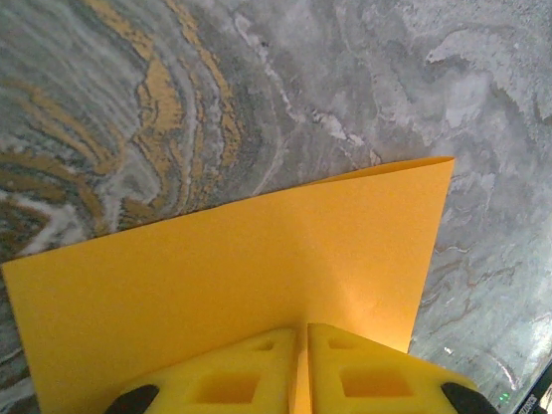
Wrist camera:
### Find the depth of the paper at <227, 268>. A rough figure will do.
about 7 cm

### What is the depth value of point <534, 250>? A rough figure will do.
about 21 cm

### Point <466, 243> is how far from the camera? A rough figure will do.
about 15 cm

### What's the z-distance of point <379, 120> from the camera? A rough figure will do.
about 9 cm

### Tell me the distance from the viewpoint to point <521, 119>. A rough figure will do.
about 14 cm

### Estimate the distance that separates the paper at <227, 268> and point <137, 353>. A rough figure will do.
about 2 cm

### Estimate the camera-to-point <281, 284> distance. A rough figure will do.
about 8 cm

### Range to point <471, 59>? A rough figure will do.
about 11 cm

